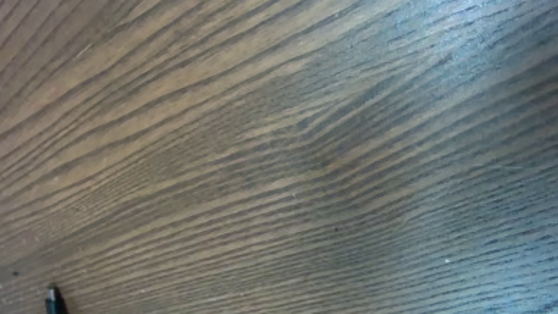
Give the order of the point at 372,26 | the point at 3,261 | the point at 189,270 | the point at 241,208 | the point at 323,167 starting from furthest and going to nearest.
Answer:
the point at 3,261, the point at 189,270, the point at 241,208, the point at 323,167, the point at 372,26

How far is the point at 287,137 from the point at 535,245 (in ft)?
0.315

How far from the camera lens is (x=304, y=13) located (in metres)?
0.169

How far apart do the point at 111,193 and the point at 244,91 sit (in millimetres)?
97

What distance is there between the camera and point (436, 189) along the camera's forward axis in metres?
0.164

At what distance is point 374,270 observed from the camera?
7.21 inches

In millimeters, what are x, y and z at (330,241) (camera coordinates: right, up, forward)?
(21, -34, 188)

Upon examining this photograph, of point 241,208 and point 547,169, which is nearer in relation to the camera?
point 547,169

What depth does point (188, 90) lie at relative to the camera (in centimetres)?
20.0

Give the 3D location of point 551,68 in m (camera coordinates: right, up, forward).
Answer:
(0.082, 0.027, 0.140)

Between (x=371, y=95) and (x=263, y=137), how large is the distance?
0.157 feet

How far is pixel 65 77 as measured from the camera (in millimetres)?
230

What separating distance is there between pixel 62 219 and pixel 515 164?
0.228 m

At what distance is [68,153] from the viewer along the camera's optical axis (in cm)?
24.4

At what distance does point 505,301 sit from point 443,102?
75 millimetres

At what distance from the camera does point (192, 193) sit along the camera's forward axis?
21.4 centimetres

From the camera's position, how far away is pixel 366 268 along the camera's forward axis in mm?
184

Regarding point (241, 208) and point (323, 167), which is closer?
point (323, 167)

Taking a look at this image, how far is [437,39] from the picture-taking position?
5.98 inches

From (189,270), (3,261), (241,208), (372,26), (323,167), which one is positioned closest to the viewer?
(372,26)

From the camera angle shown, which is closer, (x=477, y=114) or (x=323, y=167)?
(x=477, y=114)

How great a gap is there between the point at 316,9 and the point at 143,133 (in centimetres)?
10.0

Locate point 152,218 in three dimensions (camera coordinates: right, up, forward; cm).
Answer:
(-6.2, -3.0, 22.9)
